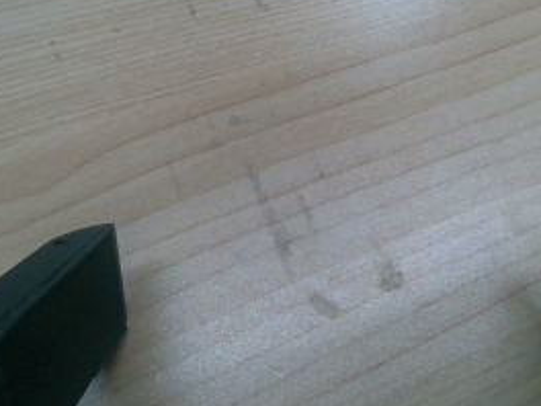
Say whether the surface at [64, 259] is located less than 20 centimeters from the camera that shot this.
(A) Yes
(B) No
(A) Yes
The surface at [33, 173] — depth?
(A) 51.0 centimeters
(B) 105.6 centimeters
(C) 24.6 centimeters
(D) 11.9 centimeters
(D) 11.9 centimeters
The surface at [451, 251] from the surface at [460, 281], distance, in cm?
0.8 centimeters.
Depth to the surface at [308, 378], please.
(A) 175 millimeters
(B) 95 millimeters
(B) 95 millimeters
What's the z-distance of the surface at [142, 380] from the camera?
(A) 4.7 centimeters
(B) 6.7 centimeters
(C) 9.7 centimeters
(C) 9.7 centimeters
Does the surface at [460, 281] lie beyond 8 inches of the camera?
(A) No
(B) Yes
(A) No
